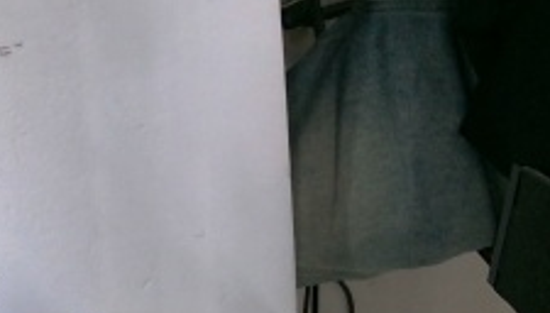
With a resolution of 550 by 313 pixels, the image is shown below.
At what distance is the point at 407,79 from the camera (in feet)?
1.376

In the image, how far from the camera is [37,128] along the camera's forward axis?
1.005ft

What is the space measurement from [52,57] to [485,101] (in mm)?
287

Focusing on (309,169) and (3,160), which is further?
(309,169)

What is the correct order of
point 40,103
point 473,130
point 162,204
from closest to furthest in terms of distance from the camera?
point 40,103 < point 162,204 < point 473,130

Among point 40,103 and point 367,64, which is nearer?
point 40,103

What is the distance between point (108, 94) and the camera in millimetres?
310

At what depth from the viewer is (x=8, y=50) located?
11.48 inches

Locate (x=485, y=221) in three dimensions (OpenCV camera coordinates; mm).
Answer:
(158, 50, 433)

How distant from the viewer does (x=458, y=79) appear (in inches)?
16.07

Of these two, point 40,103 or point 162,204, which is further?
point 162,204

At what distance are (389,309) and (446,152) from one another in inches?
34.10

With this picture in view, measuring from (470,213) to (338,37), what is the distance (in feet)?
0.569

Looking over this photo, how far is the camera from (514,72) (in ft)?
1.218

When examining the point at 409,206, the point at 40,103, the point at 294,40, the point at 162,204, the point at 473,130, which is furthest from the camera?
the point at 294,40

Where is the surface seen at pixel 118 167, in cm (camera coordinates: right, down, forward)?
(-9.8, 0.7, 32.2)

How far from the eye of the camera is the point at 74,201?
323 mm

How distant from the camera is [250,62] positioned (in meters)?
0.321

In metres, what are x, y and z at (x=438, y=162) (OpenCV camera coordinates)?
(0.120, 0.005, 0.422)

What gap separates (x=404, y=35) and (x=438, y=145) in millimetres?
86

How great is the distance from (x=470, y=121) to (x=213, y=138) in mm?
190

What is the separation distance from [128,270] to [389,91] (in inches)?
9.32

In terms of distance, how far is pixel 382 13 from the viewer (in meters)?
0.425
